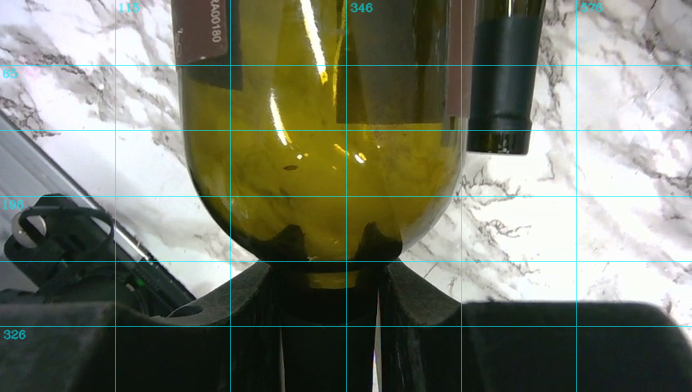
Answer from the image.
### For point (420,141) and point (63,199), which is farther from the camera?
point (63,199)

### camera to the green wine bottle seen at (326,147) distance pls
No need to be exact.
77 millimeters

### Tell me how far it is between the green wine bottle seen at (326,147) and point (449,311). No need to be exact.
43 millimeters

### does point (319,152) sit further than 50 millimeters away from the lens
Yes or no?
yes

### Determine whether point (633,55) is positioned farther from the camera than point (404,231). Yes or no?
yes

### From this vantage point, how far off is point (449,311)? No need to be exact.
72 millimeters

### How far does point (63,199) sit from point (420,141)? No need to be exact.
306 millimeters

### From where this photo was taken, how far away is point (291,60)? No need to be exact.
74 millimeters

